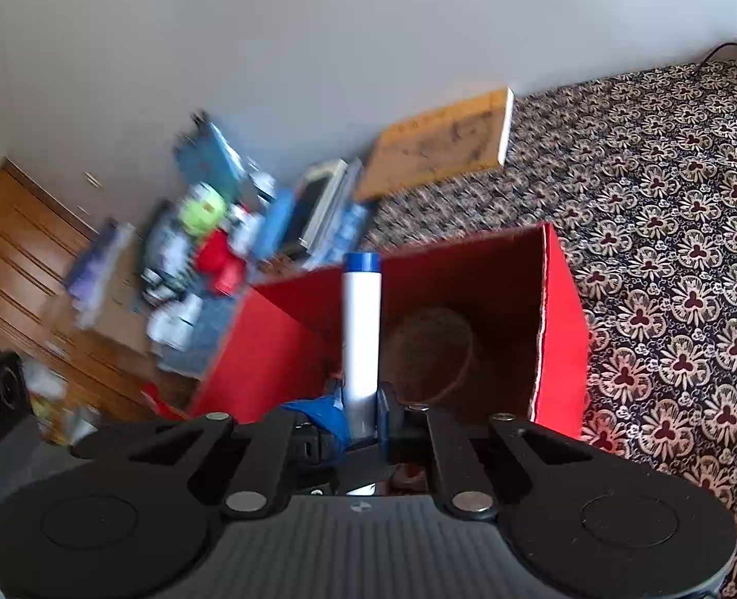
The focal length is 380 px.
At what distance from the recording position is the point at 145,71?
0.689 m

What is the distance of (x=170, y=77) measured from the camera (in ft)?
2.267

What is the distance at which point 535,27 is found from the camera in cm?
39.1

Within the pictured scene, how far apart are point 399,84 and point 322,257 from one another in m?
0.316

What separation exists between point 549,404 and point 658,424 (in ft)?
0.413

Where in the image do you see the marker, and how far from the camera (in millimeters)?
[361, 330], 129 millimeters

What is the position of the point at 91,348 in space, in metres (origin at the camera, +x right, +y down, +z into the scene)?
(-1.759, 0.318, 1.981)

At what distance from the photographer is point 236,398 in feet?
1.142

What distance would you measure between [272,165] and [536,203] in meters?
0.676

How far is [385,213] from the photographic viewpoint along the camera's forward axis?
53.6cm

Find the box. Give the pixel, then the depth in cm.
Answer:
[560, 319], 18.3 cm

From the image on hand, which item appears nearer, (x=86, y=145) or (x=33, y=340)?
(x=86, y=145)

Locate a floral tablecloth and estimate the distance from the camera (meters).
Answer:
(674, 215), 0.257 meters

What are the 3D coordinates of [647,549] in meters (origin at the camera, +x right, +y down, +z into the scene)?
(0.042, 0.037, 0.037)

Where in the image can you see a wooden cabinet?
(26, 246)

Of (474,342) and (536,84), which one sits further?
(536,84)

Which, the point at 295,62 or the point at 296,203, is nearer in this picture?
the point at 295,62

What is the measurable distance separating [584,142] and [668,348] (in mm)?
267

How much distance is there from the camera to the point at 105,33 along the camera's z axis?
591 mm

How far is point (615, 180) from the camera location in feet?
1.040

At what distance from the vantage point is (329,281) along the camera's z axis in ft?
1.053
